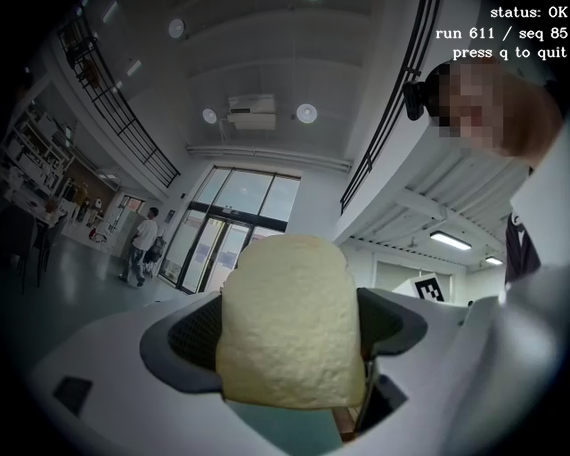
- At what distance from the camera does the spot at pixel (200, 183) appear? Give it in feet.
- 14.1 ft
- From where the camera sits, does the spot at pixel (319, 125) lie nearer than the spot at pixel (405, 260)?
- No
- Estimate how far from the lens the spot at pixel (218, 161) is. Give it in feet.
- 14.5 ft
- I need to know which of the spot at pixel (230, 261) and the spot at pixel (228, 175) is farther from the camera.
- The spot at pixel (228, 175)
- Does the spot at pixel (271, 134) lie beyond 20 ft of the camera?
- No
